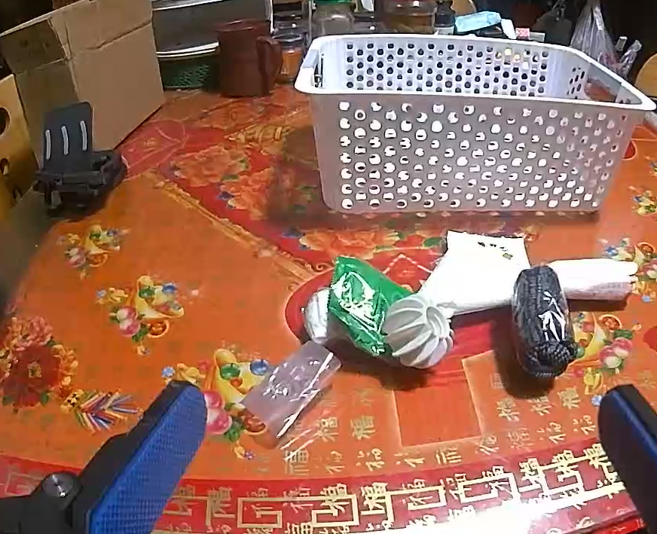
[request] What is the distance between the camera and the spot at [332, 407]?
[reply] ~10.5 in
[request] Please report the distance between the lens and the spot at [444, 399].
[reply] ~10.4 in
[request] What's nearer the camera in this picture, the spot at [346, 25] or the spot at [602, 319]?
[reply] the spot at [602, 319]
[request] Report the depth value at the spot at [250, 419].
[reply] ~10.4 in
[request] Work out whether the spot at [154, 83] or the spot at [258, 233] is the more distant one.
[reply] the spot at [154, 83]
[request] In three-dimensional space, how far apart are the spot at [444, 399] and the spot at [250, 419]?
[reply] ~4.6 in
